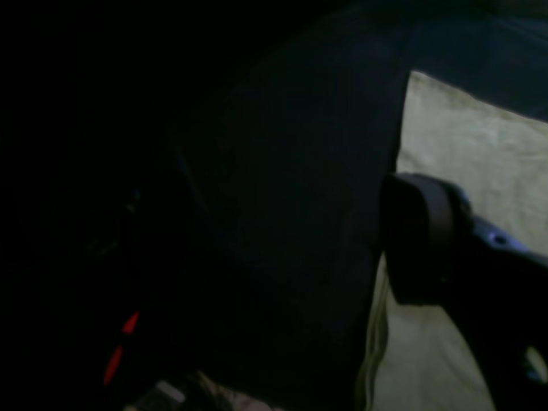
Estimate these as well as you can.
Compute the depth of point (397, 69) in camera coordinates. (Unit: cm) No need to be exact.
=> 32 centimetres
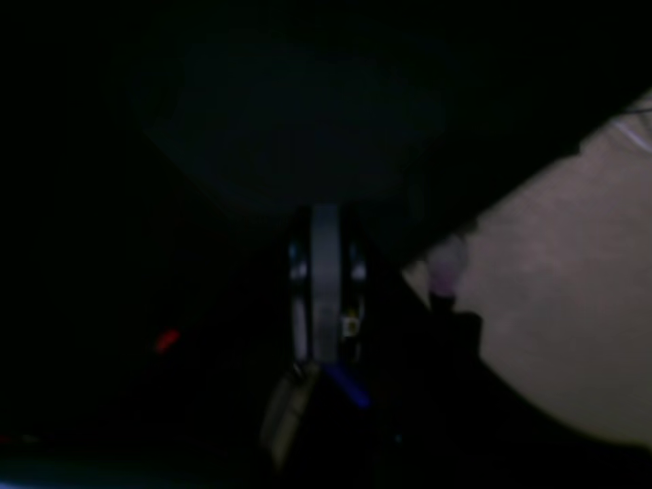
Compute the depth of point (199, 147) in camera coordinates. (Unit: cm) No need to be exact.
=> 16 centimetres
